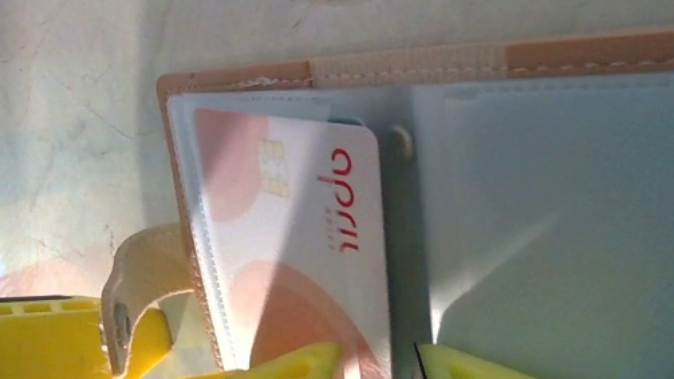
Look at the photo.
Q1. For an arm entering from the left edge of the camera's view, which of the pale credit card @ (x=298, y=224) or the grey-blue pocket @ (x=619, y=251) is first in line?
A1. the pale credit card

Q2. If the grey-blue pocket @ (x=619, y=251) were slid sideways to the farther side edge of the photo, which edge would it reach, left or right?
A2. left

